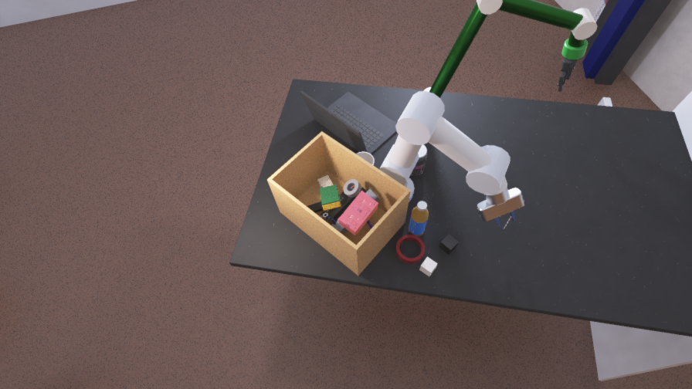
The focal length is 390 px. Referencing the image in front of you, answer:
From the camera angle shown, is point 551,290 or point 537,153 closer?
point 551,290

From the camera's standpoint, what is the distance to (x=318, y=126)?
1.64m

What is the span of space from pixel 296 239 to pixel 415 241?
416mm

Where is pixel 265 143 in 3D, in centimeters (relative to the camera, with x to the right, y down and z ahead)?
(-58.1, -36.9, 277.2)

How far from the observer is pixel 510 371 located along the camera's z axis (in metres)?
1.93

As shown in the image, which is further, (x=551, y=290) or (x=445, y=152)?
(x=551, y=290)

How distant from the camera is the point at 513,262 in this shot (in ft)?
4.23

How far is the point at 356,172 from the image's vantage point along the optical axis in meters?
1.35

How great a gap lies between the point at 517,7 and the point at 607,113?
762 mm

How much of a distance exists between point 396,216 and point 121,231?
2006mm

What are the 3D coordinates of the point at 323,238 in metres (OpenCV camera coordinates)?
(-0.072, 0.146, 1.266)

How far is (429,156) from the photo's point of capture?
60.40 inches

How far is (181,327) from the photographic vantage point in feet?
6.96

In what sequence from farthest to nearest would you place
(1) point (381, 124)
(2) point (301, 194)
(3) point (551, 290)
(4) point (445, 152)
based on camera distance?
(1) point (381, 124), (2) point (301, 194), (3) point (551, 290), (4) point (445, 152)

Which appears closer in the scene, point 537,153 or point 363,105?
point 537,153

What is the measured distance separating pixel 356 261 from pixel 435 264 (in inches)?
10.74

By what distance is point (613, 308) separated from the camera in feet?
3.93

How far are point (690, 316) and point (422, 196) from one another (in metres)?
0.89

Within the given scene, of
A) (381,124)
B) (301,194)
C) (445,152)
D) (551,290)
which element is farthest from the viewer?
(381,124)

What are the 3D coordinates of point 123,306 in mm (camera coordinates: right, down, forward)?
(-1266, 641, 2197)

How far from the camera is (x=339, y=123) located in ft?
4.73

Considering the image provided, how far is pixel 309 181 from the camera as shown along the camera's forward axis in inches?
57.22

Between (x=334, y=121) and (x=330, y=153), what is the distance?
0.15 meters
